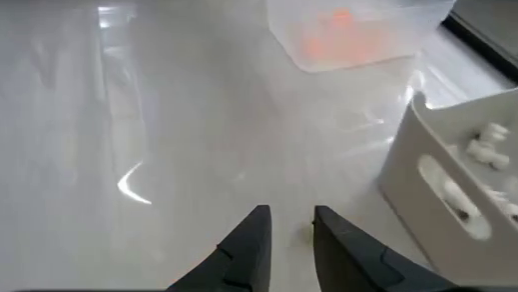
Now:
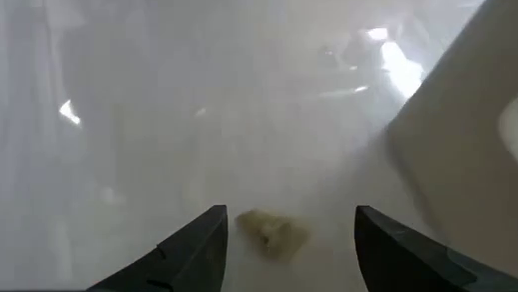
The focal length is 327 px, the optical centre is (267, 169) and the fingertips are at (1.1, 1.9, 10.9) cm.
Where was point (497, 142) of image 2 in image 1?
[421, 177]
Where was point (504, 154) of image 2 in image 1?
[426, 182]
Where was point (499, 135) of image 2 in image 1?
[420, 174]
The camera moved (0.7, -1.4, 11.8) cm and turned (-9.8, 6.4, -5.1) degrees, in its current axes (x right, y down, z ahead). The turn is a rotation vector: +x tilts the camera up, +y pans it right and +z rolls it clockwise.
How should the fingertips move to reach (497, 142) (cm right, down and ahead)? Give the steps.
Match in image 1: (421, 177)
Lens distortion: small
With the camera's turn undone = (421, 177) rotated by (9.8, -6.4, 5.1) degrees = (380, 133)
Disparity in x = 380 - 497 = -117 px
Pixels from centre = 380 - 267 = 113 px
Depth = (focal length * move right - pixels from centre * move ahead) / disparity = (327 * 0.7 - 113 * 11.8) / (-117) = (228.9 - 1333.4) / (-117) = -1104.5 / (-117) = 9.4 cm
Right of the camera = (x - centre x) * depth / focal length = (497 - 267) * 9.4 / 327 = 6.6 cm
Down from the camera = (y - centre y) * depth / focal length = (142 - 169) * 9.4 / 327 = -0.8 cm
Offset = (right, down, depth) - fingertips = (6.6, -0.8, 9.4) - (1.1, 1.9, 10.9) = (5.5, -2.7, -1.5) cm
Would the fingertips close on that exact spot? no
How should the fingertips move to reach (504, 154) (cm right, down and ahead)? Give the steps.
Match in image 1: (426, 182)
Lens distortion: small
With the camera's turn undone = (426, 182) rotated by (9.8, -6.4, 5.1) degrees = (384, 139)
Disparity in x = 384 - 504 = -120 px
Pixels from centre = 384 - 267 = 117 px
Depth = (focal length * move right - pixels from centre * move ahead) / disparity = (327 * 0.7 - 117 * 11.8) / (-120) = (228.9 - 1380.6) / (-120) = -1151.7 / (-120) = 9.6 cm
Right of the camera ≈ 7.1 cm
Down from the camera ≈ -0.4 cm
Offset = (right, down, depth) - fingertips = (7.1, -0.4, 9.6) - (1.1, 1.9, 10.9) = (6.0, -2.3, -1.3) cm
Would the fingertips close on that exact spot? no
